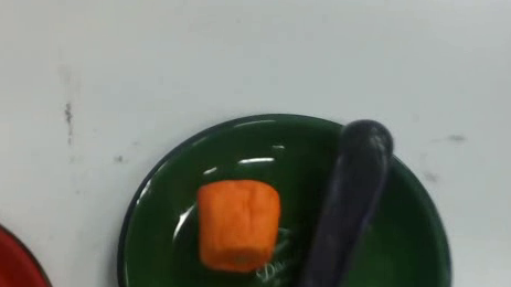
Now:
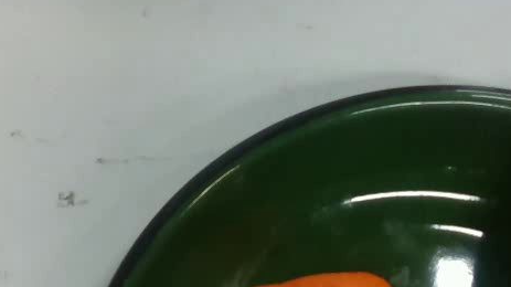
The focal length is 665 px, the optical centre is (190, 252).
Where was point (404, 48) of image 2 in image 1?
[280, 102]
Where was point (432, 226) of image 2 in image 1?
[284, 176]
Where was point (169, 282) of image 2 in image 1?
[165, 189]
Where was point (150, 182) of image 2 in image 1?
[158, 154]
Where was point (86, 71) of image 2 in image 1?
[130, 103]
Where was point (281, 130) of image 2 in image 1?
[218, 128]
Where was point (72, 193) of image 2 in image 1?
[121, 157]
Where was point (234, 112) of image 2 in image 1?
[199, 125]
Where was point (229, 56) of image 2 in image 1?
[198, 101]
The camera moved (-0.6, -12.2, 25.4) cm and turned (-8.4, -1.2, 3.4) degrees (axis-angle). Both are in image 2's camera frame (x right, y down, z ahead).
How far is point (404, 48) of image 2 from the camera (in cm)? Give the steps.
Match in image 1: (280, 102)
Lens distortion: small
Without the rotation = (280, 102) rotated by (8.4, 1.2, -3.4) degrees = (286, -11)
Disparity in x = 286 − 404 = -118 px
Pixels from centre = 286 − 190 = 96 px
Depth = (focal length × move right − pixels from centre × move ahead) / disparity = (665 × (-0.6) − 96 × 25.4) / (-118) = (-399 − 2438.4) / (-118) = -2837.4 / (-118) = 24.0 cm
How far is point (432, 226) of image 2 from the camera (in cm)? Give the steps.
Match in image 1: (284, 176)
Lens distortion: small
Without the rotation = (284, 176) rotated by (8.4, 1.2, -3.4) degrees = (293, 68)
Disparity in y = 68 − 226 = -158 px
Pixels from centre = 68 − 252 = -184 px
Depth = (focal length × move down − pixels from centre × move ahead) / disparity = (665 × (-12.2) − (-184) × 25.4) / (-158) = (-8113 − (-4673.6)) / (-158) = -3439.4 / (-158) = 21.8 cm
